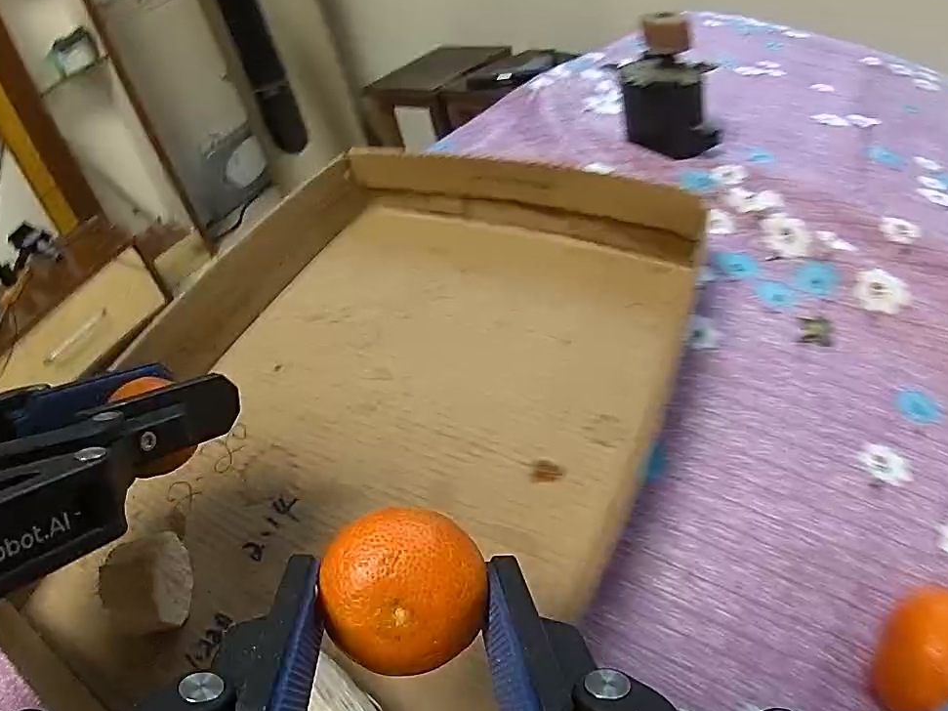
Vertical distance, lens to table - 0.18 m
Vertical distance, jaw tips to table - 0.06 m
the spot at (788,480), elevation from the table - 0.00 m
